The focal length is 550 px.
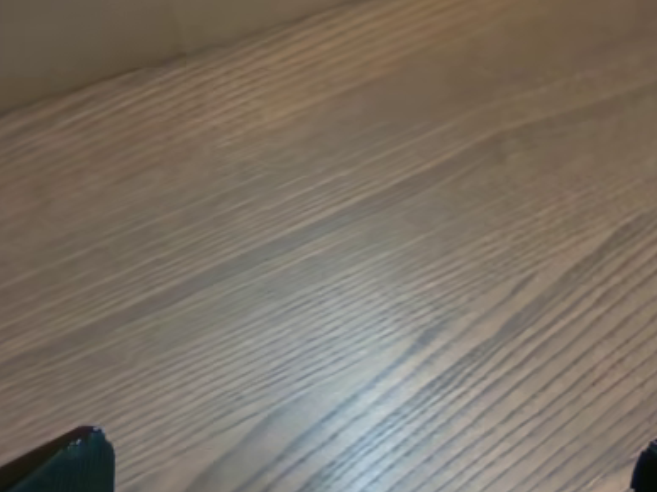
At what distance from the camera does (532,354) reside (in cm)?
31.9

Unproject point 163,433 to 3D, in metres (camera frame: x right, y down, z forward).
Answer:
(-0.087, 0.100, 0.296)

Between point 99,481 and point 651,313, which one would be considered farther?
point 651,313

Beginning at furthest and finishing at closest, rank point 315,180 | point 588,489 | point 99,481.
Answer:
point 315,180 → point 588,489 → point 99,481

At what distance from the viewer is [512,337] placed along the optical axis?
32.4 centimetres

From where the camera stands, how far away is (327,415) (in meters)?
0.301

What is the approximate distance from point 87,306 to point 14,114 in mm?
150

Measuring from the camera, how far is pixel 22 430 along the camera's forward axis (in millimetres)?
295

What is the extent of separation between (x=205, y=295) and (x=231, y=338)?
0.103 ft

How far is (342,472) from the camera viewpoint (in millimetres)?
288

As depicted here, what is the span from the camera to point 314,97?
39.7 centimetres

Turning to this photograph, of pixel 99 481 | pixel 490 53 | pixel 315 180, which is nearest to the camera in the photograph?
pixel 99 481

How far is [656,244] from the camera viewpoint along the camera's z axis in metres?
0.355

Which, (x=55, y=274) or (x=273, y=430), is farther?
(x=55, y=274)

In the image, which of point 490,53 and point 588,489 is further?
point 490,53

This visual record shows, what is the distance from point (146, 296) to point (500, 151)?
25.2 cm

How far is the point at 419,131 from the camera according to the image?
38.8 cm

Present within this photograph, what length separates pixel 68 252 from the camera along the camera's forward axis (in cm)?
34.0

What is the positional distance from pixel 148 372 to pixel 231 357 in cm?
4.5

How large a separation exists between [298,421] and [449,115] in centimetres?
23.7

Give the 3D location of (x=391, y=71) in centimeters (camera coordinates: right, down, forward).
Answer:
(4.8, -12.9, 41.1)

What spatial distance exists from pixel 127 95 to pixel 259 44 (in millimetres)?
101

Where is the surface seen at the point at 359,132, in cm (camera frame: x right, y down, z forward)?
(2.3, -7.9, 38.5)
